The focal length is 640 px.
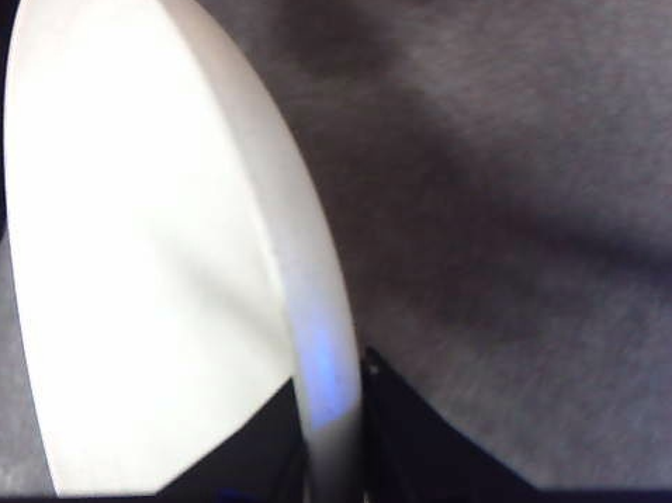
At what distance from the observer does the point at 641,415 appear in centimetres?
16.9

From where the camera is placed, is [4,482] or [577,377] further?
[4,482]

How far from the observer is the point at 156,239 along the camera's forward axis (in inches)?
8.06

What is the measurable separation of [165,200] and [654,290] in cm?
13.9

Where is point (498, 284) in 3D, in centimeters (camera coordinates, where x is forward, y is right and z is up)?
(18.8, 4.8, -1.0)

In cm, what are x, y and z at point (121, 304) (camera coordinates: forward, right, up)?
(22.6, -7.5, -1.8)

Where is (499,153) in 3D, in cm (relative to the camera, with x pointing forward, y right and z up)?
(18.5, 4.8, 2.8)

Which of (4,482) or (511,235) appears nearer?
(511,235)

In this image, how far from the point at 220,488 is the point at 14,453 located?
340 mm

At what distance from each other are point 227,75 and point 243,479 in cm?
6.0

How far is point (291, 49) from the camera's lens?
0.225 metres

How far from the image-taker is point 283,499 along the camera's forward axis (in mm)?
82

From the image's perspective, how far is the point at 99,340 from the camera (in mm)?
234

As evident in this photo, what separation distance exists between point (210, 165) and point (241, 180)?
0.078m

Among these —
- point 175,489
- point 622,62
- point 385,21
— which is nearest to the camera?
point 175,489

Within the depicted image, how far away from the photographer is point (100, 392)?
234mm

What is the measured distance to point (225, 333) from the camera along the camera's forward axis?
186mm

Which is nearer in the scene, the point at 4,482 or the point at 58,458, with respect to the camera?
the point at 58,458

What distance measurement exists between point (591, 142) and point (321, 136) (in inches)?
3.51

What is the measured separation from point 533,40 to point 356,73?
0.191ft

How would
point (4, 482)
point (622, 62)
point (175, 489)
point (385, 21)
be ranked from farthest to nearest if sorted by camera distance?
point (4, 482)
point (385, 21)
point (622, 62)
point (175, 489)

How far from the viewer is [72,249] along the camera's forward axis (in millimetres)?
236

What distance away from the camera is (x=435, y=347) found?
0.201 metres
